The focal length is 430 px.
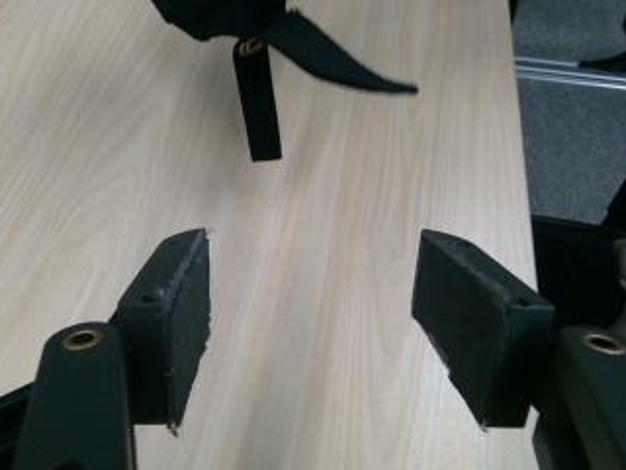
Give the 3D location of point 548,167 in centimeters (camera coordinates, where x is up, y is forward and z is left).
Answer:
(16.2, 107.0, -56.4)

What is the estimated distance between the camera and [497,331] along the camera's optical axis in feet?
0.247

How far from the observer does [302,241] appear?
0.766ft

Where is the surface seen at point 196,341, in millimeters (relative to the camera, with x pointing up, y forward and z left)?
(-22, 88, 25)

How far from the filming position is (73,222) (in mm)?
234

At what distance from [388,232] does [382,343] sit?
0.063 metres

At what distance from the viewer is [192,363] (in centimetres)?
8.5

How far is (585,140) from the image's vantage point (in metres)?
1.117

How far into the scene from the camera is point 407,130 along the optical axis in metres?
0.276

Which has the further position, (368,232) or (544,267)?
(544,267)

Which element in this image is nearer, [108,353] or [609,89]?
[108,353]

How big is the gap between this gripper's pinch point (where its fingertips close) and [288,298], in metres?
0.107

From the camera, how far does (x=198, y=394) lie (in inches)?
7.55

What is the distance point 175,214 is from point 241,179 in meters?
0.045

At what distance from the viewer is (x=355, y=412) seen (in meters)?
0.192

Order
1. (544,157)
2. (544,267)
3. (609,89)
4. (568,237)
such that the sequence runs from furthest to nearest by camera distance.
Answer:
1. (609,89)
2. (544,157)
3. (568,237)
4. (544,267)

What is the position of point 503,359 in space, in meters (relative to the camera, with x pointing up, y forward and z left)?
(-0.021, 0.075, -0.032)

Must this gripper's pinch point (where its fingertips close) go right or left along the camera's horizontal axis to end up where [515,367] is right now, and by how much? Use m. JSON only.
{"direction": "right", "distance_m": 0.035}

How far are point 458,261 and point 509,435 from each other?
0.467 ft

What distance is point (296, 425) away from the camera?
7.39 inches

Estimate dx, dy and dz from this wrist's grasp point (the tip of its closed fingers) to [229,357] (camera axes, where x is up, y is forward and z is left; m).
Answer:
(-0.051, 0.087, 0.040)

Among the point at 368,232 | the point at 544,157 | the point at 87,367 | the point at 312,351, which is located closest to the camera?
the point at 87,367

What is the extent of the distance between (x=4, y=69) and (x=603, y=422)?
1.272ft

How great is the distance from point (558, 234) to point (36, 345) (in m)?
0.413

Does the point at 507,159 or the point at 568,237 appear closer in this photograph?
the point at 507,159

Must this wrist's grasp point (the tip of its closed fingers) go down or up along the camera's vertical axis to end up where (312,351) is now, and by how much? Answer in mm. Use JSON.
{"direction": "down", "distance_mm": 48}

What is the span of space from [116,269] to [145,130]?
10.0cm
